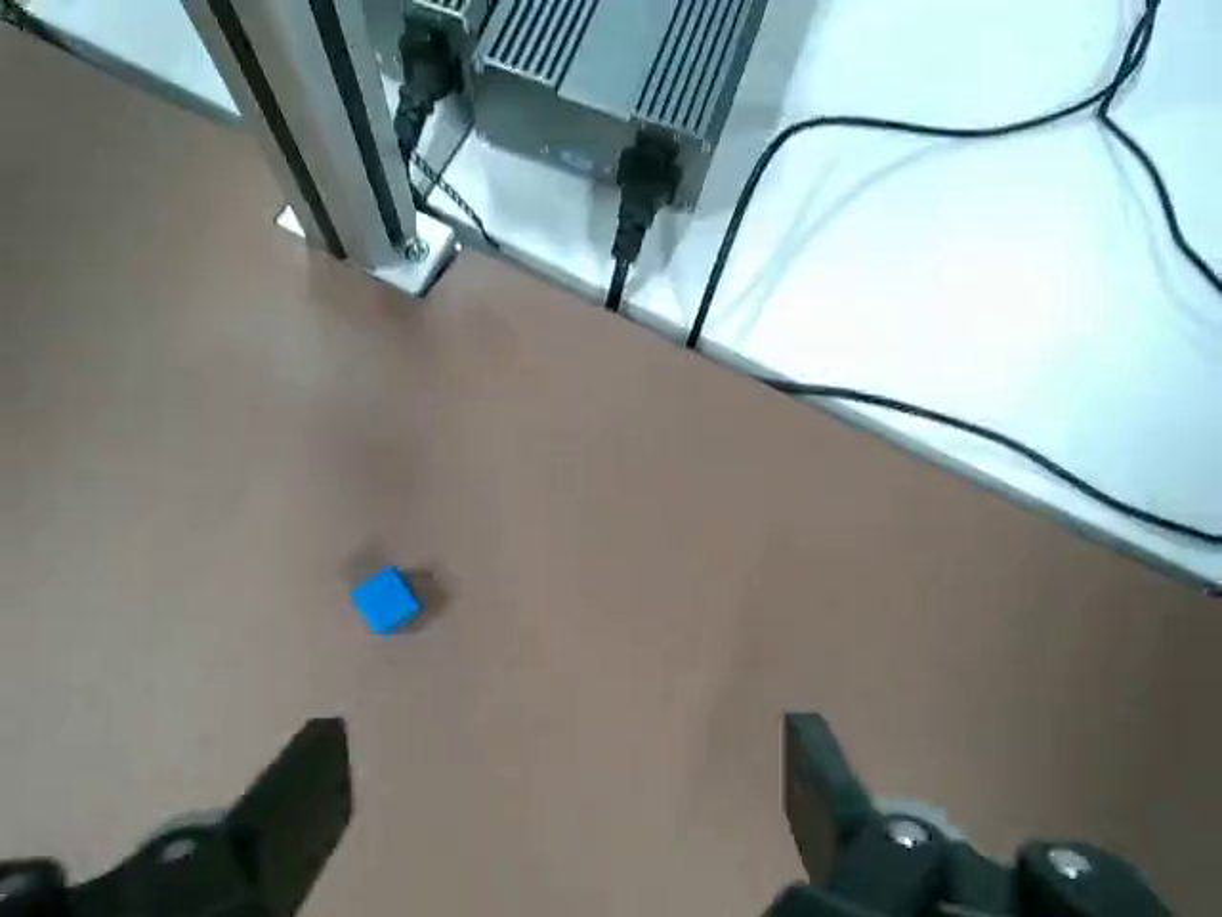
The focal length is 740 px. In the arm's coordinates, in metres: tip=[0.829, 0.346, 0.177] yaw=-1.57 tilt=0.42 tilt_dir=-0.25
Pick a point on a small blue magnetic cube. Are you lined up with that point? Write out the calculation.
Small blue magnetic cube: at (384, 600)
Going straight down, the gripper lands at: (553, 701)
Gap right in the picture ~ -0.070 m
Gap up in the picture ~ 0.040 m
Picture right, in the arm's axes = (cos(yaw), sin(yaw)) = (cos(-1.57), sin(-1.57)) = (0.001, -1.000)
Picture up, in the arm's axes = (-sin(yaw), cos(yaw)) = (1.000, 0.001)
Move = gap right * picture right + gap up * picture up = -0.070 * (0.001, -1.000) + 0.040 * (1.000, 0.001) = (0.040, 0.070) m
New position = tip + move = (0.829, 0.346) + (0.040, 0.070) = (0.869, 0.416) m
Distance to move = sqrt(0.040**2 + 0.070**2) = 0.081 m
Lined up (within 0.02 m)? 0.081 >= 0.02, so no
